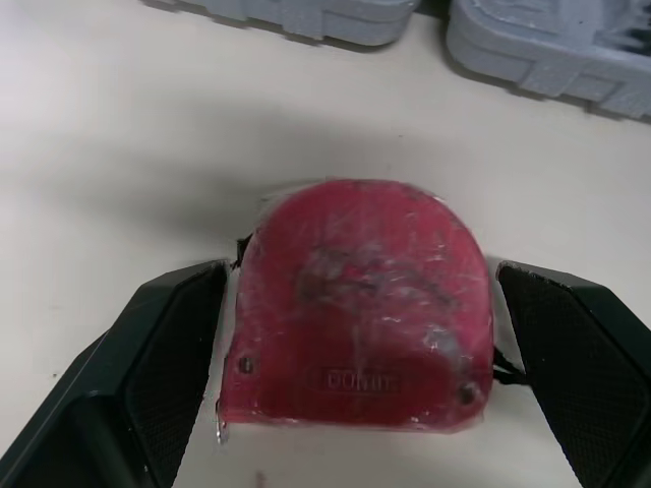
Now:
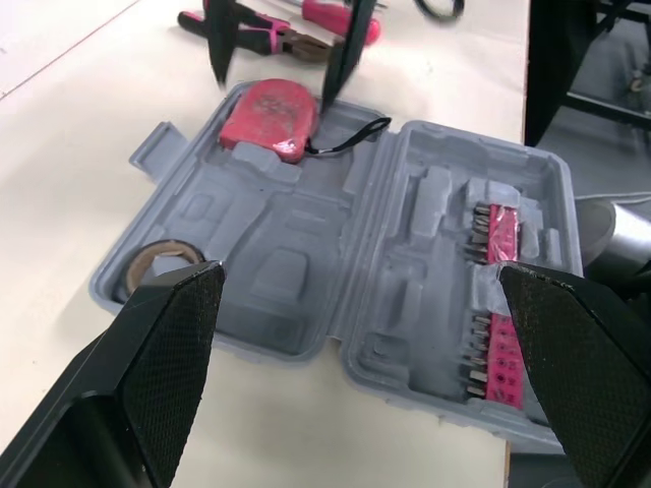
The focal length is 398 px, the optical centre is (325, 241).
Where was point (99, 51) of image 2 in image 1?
out of view
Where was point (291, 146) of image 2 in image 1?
out of view
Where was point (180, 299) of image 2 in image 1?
on the gripper
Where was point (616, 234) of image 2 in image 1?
out of view
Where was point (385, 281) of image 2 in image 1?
out of view
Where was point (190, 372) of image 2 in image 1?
on the gripper
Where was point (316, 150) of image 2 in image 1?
out of view
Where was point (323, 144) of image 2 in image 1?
out of view
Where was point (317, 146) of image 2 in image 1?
out of view
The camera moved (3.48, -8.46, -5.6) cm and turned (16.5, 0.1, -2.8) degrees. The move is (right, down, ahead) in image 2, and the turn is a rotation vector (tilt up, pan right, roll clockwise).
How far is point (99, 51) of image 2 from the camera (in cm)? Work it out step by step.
Match in image 1: out of view, so can't triangulate
Depth by eye: about 36.7 cm
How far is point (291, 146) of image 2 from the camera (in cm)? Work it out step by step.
Match in image 1: out of view, so can't triangulate
Depth by eye: about 27.2 cm
